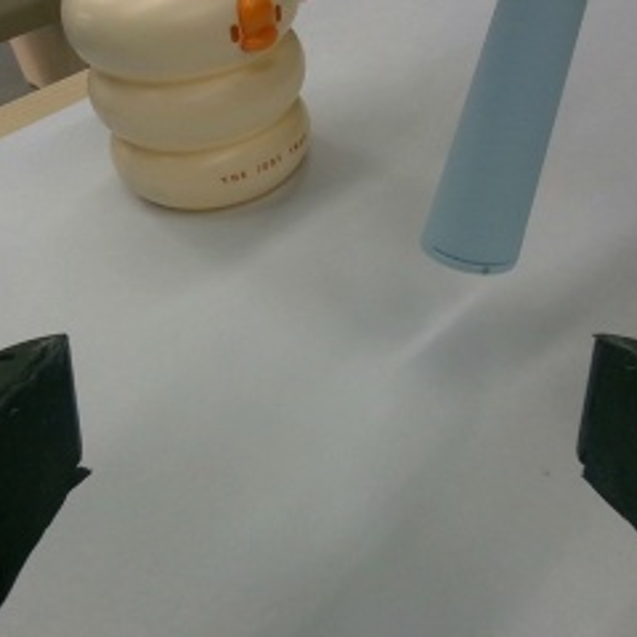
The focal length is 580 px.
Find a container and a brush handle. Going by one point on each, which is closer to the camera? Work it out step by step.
Container: pixel (205, 126), depth: about 24.7 cm
Brush handle: pixel (502, 136), depth: about 16.6 cm
Compare the depths: 16.6 < 24.7
Answer: brush handle
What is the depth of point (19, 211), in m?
0.306
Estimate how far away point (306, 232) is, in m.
0.270
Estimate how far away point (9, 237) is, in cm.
29.2
